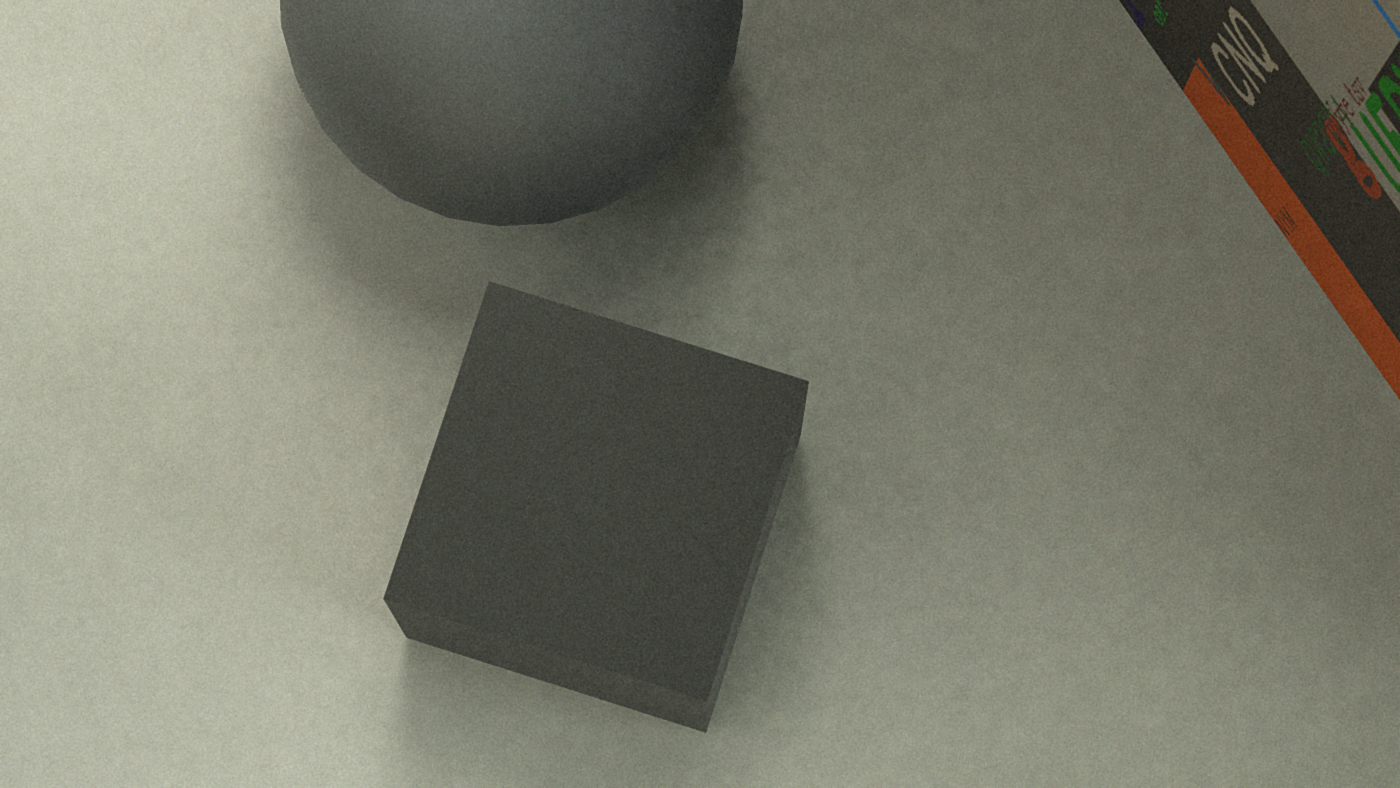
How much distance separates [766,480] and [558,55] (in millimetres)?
55

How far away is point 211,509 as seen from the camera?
52.6 cm

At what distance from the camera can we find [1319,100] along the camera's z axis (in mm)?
481

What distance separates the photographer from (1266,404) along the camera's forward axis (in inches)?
20.82

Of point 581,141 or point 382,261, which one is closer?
point 581,141

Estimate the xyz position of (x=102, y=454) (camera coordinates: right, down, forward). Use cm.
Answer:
(-7.6, 0.8, 52.7)

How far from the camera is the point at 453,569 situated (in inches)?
19.09

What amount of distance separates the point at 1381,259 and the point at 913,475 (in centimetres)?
6.8

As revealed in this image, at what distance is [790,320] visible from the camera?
53.1 cm

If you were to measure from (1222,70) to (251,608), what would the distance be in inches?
5.47

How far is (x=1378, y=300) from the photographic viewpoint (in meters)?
0.51

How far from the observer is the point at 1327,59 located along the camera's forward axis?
18.43 inches

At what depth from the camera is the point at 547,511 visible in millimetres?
486

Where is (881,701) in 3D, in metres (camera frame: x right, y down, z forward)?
(0.023, 0.039, 0.522)

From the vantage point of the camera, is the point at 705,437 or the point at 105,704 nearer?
the point at 705,437

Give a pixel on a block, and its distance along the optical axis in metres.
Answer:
(596,506), 0.486 metres

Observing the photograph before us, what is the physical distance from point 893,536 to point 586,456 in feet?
0.18

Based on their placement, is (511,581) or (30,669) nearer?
(511,581)
